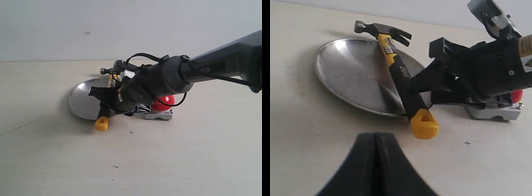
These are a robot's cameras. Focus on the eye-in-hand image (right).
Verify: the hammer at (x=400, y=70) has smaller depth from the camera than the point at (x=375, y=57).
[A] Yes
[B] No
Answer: [A] Yes
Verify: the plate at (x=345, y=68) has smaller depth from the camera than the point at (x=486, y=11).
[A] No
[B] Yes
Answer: [A] No
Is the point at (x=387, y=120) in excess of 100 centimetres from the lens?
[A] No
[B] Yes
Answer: [A] No
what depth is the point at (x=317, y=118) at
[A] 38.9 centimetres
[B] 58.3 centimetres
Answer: [A] 38.9 centimetres
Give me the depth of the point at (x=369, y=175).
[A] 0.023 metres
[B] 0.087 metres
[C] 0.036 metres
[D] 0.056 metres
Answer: [B] 0.087 metres
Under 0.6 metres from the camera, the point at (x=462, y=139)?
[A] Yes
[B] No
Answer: [A] Yes
